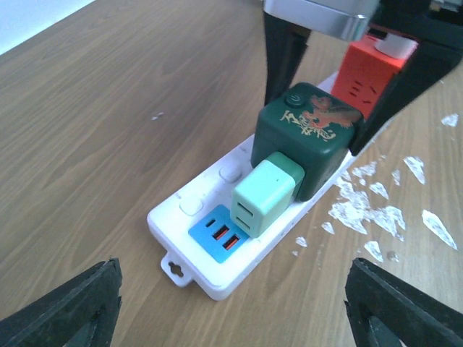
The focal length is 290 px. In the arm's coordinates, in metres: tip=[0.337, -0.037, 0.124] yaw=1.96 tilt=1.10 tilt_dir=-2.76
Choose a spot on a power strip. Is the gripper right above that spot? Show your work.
Power strip: at (171, 220)
Where the gripper would land: (231, 334)
Offset right in the picture ≈ -0.042 m
Offset up in the picture ≈ 0.065 m
Picture right, in the arm's axes = (cos(yaw), sin(yaw)) = (cos(1.96), sin(1.96)) = (-0.379, 0.925)
Picture up, in the arm's axes = (-sin(yaw), cos(yaw)) = (-0.925, -0.379)
Move = offset right * picture right + offset up * picture up = -0.042 * (-0.379, 0.925) + 0.065 * (-0.925, -0.379) = (-0.044, -0.063) m
New position = tip + move = (0.337, -0.037) + (-0.044, -0.063) = (0.293, -0.100) m
Length of the move = sqrt((-0.044)^2 + (-0.063)^2) = 0.077 m
Lined up (within 0.02 m)? 0.077 >= 0.02, so no
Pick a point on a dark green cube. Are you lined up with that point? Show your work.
Dark green cube: at (307, 124)
Where the gripper would land: (231, 334)
Offset right in the picture ≈ 0.048 m
Offset up in the picture ≈ 0.104 m
Picture right, in the arm's axes = (cos(yaw), sin(yaw)) = (cos(1.96), sin(1.96)) = (-0.379, 0.925)
Picture up, in the arm's axes = (-sin(yaw), cos(yaw)) = (-0.925, -0.379)
Move = offset right * picture right + offset up * picture up = 0.048 * (-0.379, 0.925) + 0.104 * (-0.925, -0.379) = (-0.114, 0.005) m
New position = tip + move = (0.337, -0.037) + (-0.114, 0.005) = (0.223, -0.032) m
Length of the move = sqrt((-0.114)^2 + 0.005^2) = 0.114 m
Lined up (within 0.02 m)? 0.114 >= 0.02, so no
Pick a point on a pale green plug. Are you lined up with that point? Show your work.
Pale green plug: at (268, 191)
Where the gripper would land: (231, 334)
Offset right in the picture ≈ 0.021 m
Offset up in the picture ≈ 0.064 m
Picture right, in the arm's axes = (cos(yaw), sin(yaw)) = (cos(1.96), sin(1.96)) = (-0.379, 0.925)
Picture up, in the arm's axes = (-sin(yaw), cos(yaw)) = (-0.925, -0.379)
Move = offset right * picture right + offset up * picture up = 0.021 * (-0.379, 0.925) + 0.064 * (-0.925, -0.379) = (-0.067, -0.005) m
New position = tip + move = (0.337, -0.037) + (-0.067, -0.005) = (0.270, -0.042) m
Length of the move = sqrt((-0.067)^2 + (-0.005)^2) = 0.067 m
Lined up (within 0.02 m)? 0.067 >= 0.02, so no
